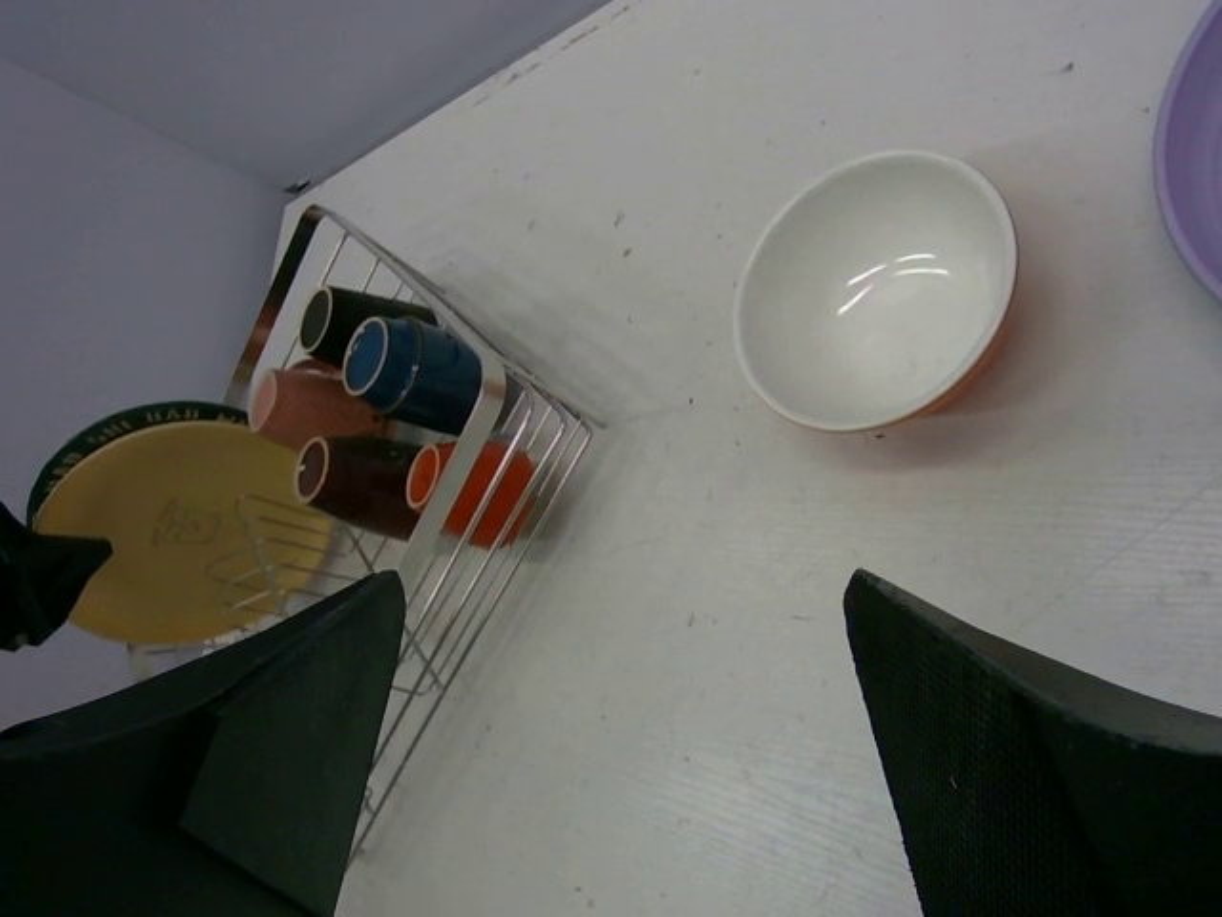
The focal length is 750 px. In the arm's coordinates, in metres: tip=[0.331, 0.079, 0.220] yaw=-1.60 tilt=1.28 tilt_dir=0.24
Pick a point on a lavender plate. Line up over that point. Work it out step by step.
Lavender plate: pixel (1190, 115)
Going straight down, the gripper lands at: (970, 627)
Offset right in the image ~ 0.105 m
Offset up in the image ~ 0.167 m
Image right, in the arm's axes = (cos(yaw), sin(yaw)) = (cos(-1.60), sin(-1.60)) = (-0.029, -1.000)
Image up, in the arm's axes = (-sin(yaw), cos(yaw)) = (1.000, -0.029)
Move = offset right * image right + offset up * image up = 0.105 * (-0.029, -1.000) + 0.167 * (1.000, -0.029) = (0.164, -0.110) m
Target = tip + move = (0.331, 0.079) + (0.164, -0.110) = (0.495, -0.031) m
Distance to move = sqrt(0.164**2 + (-0.110)**2) = 0.197 m
Lined up already (within 0.02 m)? 0.197 >= 0.02, so no
